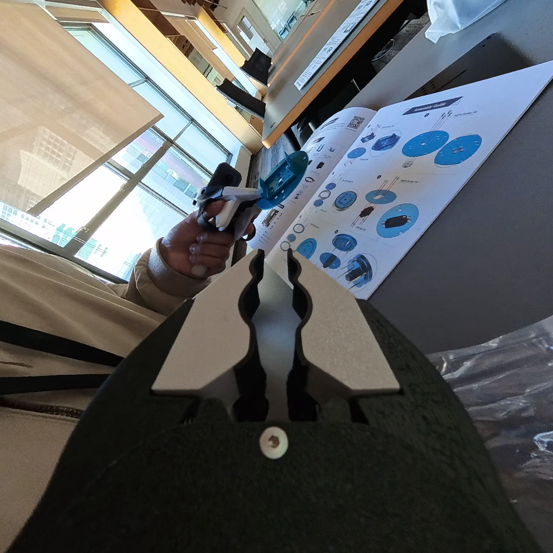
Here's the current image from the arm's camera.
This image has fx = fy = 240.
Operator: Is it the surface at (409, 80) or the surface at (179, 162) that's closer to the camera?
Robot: The surface at (409, 80) is closer to the camera.
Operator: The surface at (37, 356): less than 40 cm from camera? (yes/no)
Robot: Yes
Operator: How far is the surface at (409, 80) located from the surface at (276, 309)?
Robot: Straight line: 37.9 cm.
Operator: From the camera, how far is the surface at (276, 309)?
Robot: Its depth is about 30.4 cm.
